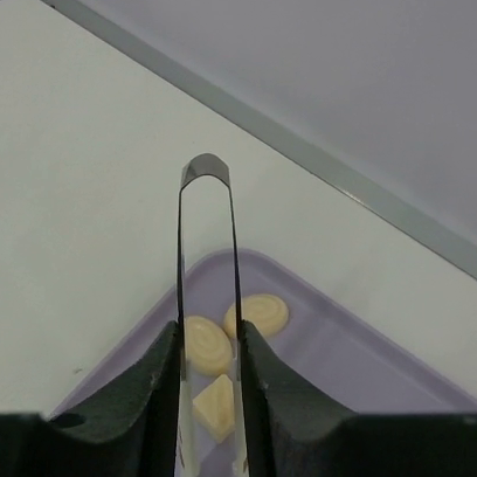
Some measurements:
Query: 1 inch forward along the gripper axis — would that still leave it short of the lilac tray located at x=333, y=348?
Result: Yes.
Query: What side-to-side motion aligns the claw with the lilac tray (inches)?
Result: Right by 2.8 inches.
